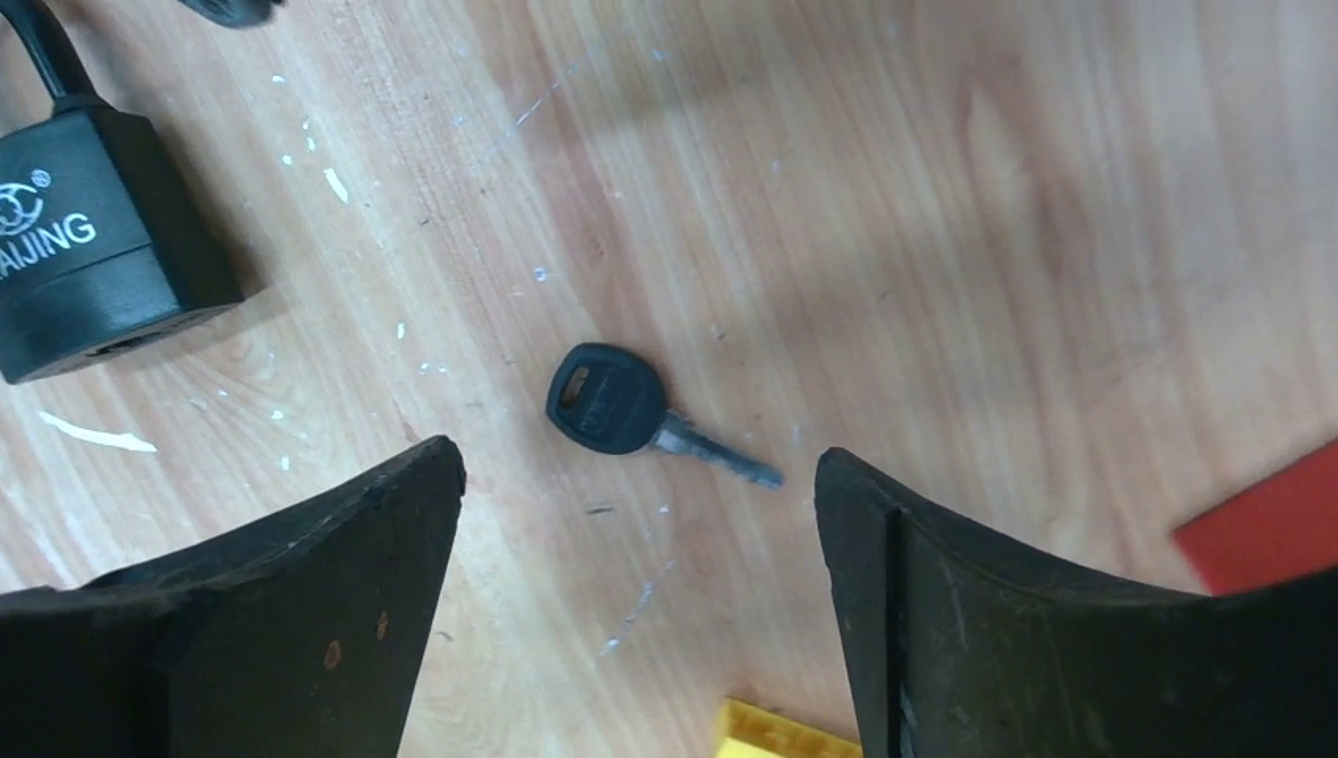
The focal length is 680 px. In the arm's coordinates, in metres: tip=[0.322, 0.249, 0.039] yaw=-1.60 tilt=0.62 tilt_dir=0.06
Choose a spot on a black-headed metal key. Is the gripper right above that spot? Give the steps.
Black-headed metal key: at (611, 411)
Spot straight below the gripper: (644, 427)
Error right in the picture ≈ -0.008 m
Error up in the picture ≈ 0.004 m
Picture right, in the arm's axes = (cos(yaw), sin(yaw)) = (cos(-1.60), sin(-1.60)) = (-0.029, -1.000)
Picture up, in the arm's axes = (-sin(yaw), cos(yaw)) = (1.000, -0.029)
Move = error right × picture right + error up × picture up = -0.008 × (-0.029, -1.000) + 0.004 × (1.000, -0.029) = (0.004, 0.008) m
New position = tip + move = (0.322, 0.249) + (0.004, 0.008) = (0.326, 0.257) m
Length of the move = √(0.004² + 0.008²) = 0.009 m
Lined up (within 0.02 m)? 0.009 < 0.02, so yes
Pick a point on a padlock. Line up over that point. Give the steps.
Padlock: at (119, 275)
Spot straight below the gripper: (644, 427)
Error right in the picture ≈ -0.113 m
Error up in the picture ≈ 0.040 m
Picture right, in the arm's axes = (cos(yaw), sin(yaw)) = (cos(-1.60), sin(-1.60)) = (-0.029, -1.000)
Picture up, in the arm's axes = (-sin(yaw), cos(yaw)) = (1.000, -0.029)
Move = error right × picture right + error up × picture up = -0.113 × (-0.029, -1.000) + 0.040 × (1.000, -0.029) = (0.043, 0.112) m
New position = tip + move = (0.322, 0.249) + (0.043, 0.112) = (0.365, 0.361) m
Length of the move = √(0.043² + 0.112²) = 0.120 m
Lined up before moving (within 0.02 m)? 0.120 ≥ 0.02, so no
